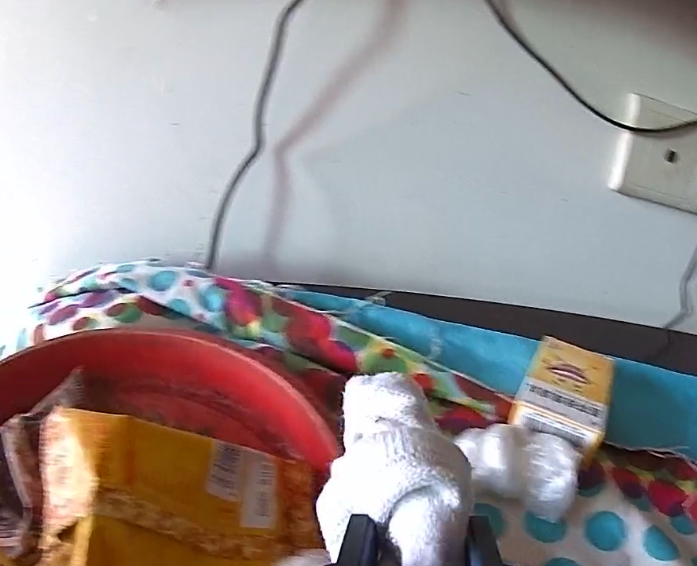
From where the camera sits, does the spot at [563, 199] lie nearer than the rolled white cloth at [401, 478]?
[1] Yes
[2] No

[2]

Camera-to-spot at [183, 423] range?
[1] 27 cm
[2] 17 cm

[1]

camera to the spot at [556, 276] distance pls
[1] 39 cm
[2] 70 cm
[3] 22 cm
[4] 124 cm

[1]

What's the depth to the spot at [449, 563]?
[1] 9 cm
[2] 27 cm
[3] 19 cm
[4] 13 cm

[1]

